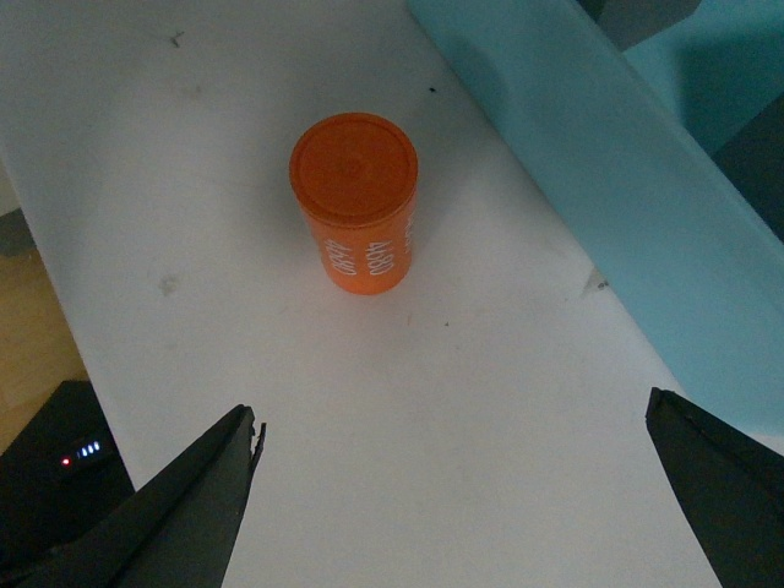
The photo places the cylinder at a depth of 16.4 cm.
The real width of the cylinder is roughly 3.9 cm.
